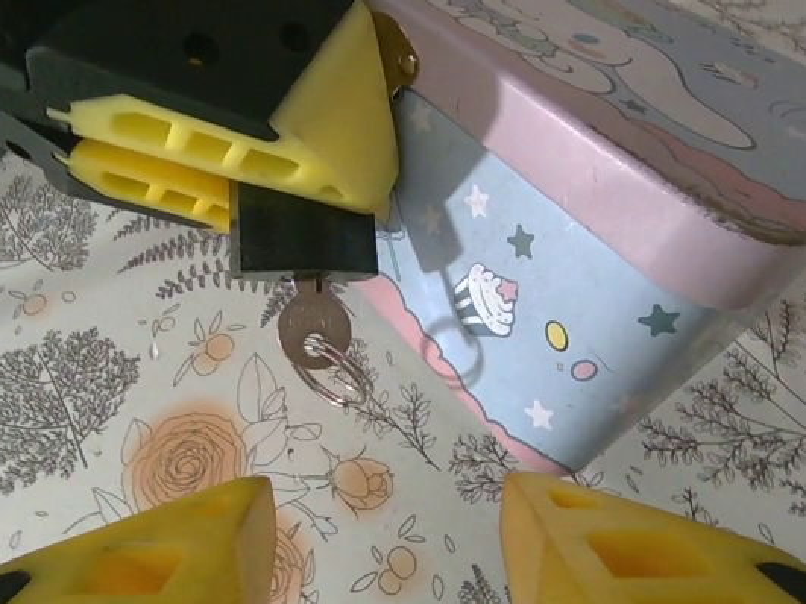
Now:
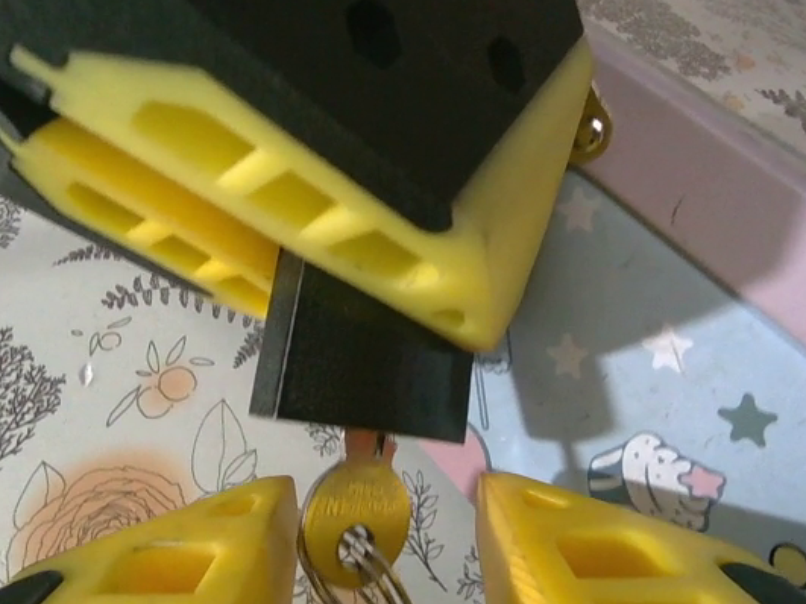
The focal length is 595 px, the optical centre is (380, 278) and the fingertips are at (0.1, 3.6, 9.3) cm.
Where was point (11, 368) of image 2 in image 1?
[101, 356]
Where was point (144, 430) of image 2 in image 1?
[201, 385]
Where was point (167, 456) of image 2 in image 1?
[219, 401]
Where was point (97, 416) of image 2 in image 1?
[166, 380]
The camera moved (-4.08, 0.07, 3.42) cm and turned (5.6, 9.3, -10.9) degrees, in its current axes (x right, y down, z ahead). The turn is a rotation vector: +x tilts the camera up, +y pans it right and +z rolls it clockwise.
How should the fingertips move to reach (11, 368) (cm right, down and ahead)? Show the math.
Same point in image 1: (101, 356)
Lens distortion: small
With the camera's turn undone = (101, 356) rotated by (-5.6, -9.3, 10.9) degrees = (-50, 356)
Parallax in x = -50 - 11 = -61 px
Pixels from centre = -50 - 380 = -430 px
Depth = (focal length * move right - pixels from centre * move ahead) / parallax = (595 * (-4.08) - (-430) * 3.42) / (-61) = (-2427.6 - (-1470.6)) / (-61) = -957 / (-61) = 15.7 cm
Right of the camera: about -9.9 cm
Down from the camera: about 2.4 cm
From the fingertips = (right, down, depth) - fingertips = (-9.9, 2.4, 15.7) - (0.1, 3.6, 9.3) = (-10.0, -1.2, 6.4) cm
Between the fingers? no
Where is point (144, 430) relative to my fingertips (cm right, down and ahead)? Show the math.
Same point in image 1: (201, 385)
Lens distortion: small
With the camera's turn undone = (201, 385) rotated by (-5.6, -9.3, 10.9) degrees = (60, 407)
Parallax in x = 60 - 144 = -84 px
Pixels from centre = 60 - 380 = -320 px
Depth = (focal length * move right - pixels from centre * move ahead) / parallax = (595 * (-4.08) - (-320) * 3.42) / (-84) = (-2427.6 - (-1094.4)) / (-84) = -1333.2 / (-84) = 15.9 cm
Right of the camera = (x - centre x) * depth / focal length = (144 - 380) * 15.9 / 595 = -6.3 cm
Down from the camera = (y - centre y) * depth / focal length = (430 - 278) * 15.9 / 595 = 4.1 cm
From the fingertips = (right, down, depth) - fingertips = (-6.3, 4.1, 15.9) - (0.1, 3.6, 9.3) = (-6.4, 0.5, 6.6) cm
Between the fingers? no
